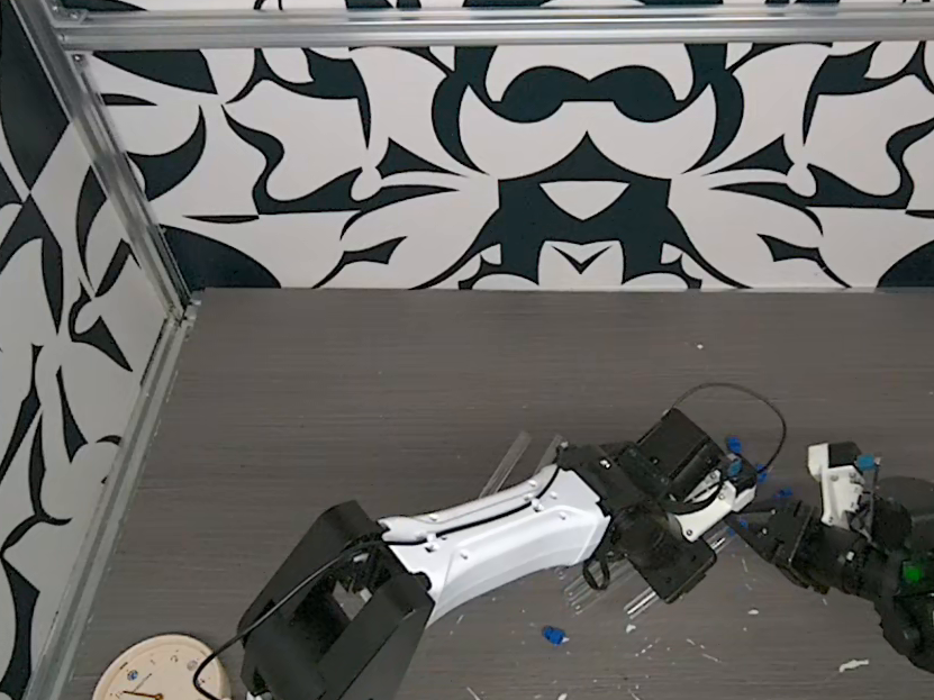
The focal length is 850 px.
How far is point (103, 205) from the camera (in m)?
1.110
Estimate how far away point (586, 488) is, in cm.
64.1
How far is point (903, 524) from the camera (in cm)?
73.0
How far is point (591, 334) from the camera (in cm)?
123.9
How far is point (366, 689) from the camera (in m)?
0.495
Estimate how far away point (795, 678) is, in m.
0.879
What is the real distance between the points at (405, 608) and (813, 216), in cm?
92.9
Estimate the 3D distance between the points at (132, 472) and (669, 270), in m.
0.786
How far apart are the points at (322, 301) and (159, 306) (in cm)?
24.3
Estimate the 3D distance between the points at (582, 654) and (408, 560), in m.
0.445
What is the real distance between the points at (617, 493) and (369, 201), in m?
0.684
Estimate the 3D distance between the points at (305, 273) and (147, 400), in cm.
28.3
